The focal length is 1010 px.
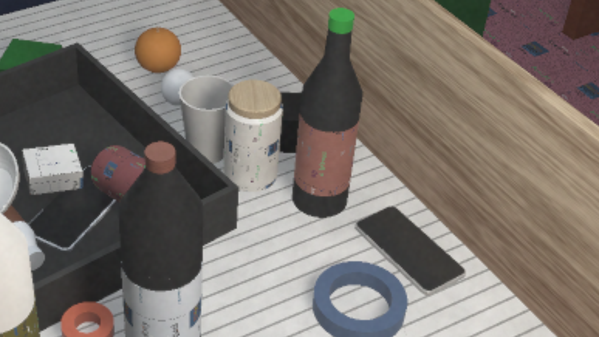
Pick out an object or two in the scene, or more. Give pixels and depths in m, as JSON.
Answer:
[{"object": "box", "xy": [51, 169], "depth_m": 1.344}, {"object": "phone", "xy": [410, 251], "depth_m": 1.337}]

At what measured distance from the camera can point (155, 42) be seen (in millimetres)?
1550

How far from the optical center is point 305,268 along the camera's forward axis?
131.1 cm

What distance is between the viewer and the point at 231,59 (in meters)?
1.64

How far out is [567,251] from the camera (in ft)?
4.29

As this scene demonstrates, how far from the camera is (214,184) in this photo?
4.375 ft

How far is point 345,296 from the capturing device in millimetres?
1282
